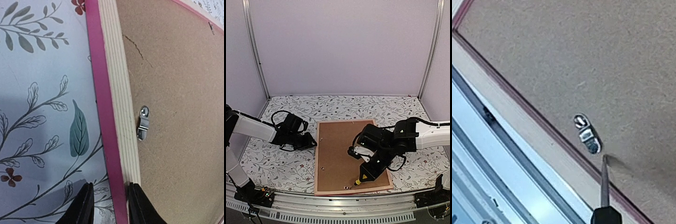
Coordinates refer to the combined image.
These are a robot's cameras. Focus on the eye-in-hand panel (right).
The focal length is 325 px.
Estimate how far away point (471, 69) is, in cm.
19.1
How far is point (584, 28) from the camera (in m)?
0.17
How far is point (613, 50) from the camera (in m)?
0.16
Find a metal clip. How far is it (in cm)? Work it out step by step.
Position in the image: (588, 133)
Endpoints: (578, 115), (597, 154)
Span in the image = √((597 - 578)² + (154 - 115)²) = 43 px
Physical span ≈ 2.4 cm
Depth = focal length · physical span / span in the image = 325 · 2.4 / 43 = 18.1 cm
